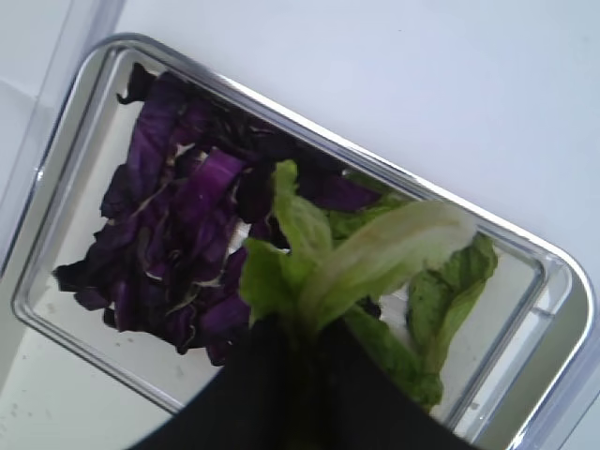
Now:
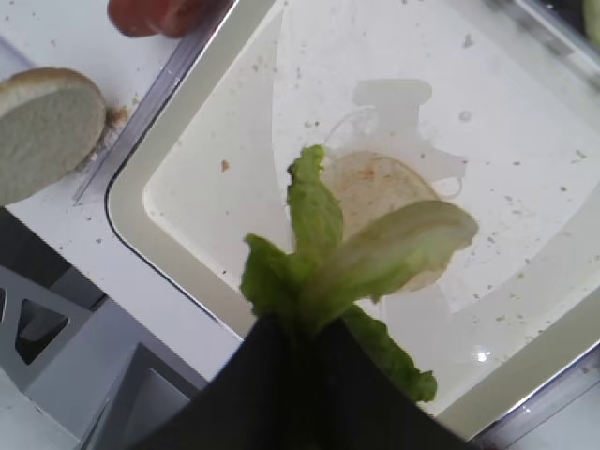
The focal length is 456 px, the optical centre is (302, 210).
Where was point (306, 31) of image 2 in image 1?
[41, 381]
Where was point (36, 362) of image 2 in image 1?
out of view
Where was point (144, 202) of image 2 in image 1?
out of view
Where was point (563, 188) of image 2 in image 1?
out of view
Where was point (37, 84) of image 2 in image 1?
out of view
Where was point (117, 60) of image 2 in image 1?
out of view
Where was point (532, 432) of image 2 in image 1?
out of view
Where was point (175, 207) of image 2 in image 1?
out of view
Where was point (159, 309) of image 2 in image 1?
out of view
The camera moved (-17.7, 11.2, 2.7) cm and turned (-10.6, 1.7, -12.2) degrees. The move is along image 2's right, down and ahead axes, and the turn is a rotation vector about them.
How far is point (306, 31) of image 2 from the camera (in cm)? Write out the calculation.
Same point in image 1: (41, 381)
Lens distortion: small
With the camera's turn undone = (41, 381) rotated by (10.6, -1.7, 12.2) degrees = (13, 235)
Shift in x = 13 - 306 = -293 px
Pixels from centre = 13 - 302 = -289 px
Depth = (focal length * move right - pixels from centre * move ahead) / shift = (456 * (-17.7) - (-289) * 2.7) / (-293) = (-8071.2 - (-780.3)) / (-293) = -7290.9 / (-293) = 24.9 cm
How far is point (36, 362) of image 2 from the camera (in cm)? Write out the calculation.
Same point in image 1: out of view, so can't triangulate
Depth ~ 48.4 cm
